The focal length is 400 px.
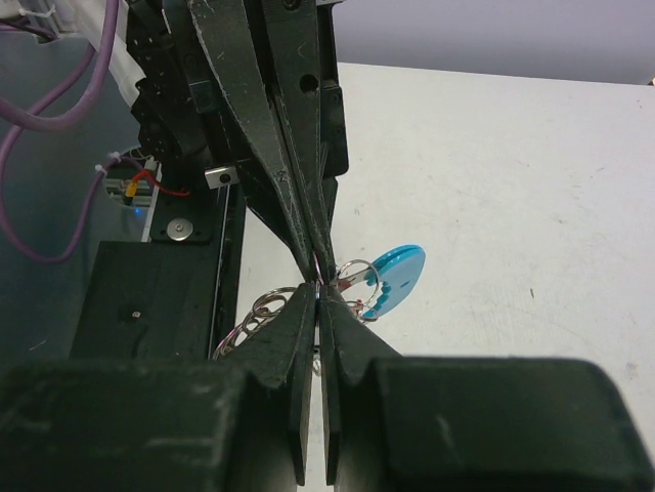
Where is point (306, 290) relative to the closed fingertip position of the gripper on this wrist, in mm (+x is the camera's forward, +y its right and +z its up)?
(-13, -3, 3)

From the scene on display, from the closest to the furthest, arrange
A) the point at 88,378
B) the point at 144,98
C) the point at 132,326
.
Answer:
the point at 88,378
the point at 144,98
the point at 132,326

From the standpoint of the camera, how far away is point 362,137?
1.880ft

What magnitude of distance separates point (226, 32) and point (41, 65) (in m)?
0.60

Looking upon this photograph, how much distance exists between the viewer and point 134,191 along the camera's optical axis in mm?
480

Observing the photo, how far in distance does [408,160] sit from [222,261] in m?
0.29

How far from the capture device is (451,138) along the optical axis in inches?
23.15

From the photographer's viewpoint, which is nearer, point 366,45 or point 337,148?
point 337,148

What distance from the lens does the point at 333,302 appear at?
0.396ft

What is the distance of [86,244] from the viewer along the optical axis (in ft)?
1.50

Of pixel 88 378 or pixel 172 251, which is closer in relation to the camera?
pixel 88 378

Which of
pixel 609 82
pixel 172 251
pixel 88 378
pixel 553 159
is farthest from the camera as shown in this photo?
pixel 609 82

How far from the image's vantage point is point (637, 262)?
511 mm

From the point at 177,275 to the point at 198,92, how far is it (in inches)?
11.95

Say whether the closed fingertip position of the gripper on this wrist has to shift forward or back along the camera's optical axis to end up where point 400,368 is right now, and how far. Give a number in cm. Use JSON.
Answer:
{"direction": "back", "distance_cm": 11.6}

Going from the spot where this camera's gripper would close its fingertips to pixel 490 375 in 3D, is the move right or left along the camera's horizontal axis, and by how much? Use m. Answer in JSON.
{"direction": "right", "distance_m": 0.016}

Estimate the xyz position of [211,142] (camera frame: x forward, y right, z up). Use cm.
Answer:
(21.2, -6.0, 5.4)

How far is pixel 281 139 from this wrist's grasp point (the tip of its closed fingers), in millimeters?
66

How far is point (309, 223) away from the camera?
0.17 m

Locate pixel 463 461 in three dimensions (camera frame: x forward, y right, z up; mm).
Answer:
(28, 10, -15)

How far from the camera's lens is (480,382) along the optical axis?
0.03 m

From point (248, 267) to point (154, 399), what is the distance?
439mm

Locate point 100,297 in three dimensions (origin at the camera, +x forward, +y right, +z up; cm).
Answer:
(42.5, -23.8, -5.6)

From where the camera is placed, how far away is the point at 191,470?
0.093ft

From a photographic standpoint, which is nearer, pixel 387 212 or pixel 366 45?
pixel 387 212

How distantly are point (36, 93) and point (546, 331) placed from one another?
73.5 cm

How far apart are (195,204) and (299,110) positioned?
1.143ft
